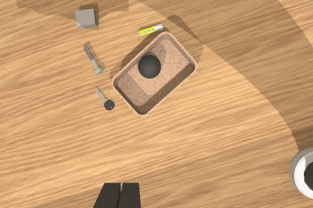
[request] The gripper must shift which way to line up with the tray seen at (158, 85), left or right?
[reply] Confirmed: right.
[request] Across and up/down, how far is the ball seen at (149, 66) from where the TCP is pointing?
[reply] 1.5 cm right and 3.6 cm up, then it's aligned.
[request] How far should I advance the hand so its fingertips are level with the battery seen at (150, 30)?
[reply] The battery seen at (150, 30): 34.2 cm.
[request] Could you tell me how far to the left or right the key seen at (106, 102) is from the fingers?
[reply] Approximately 6.3 cm left.
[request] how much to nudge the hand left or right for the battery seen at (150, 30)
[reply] Estimate: 1.8 cm right.
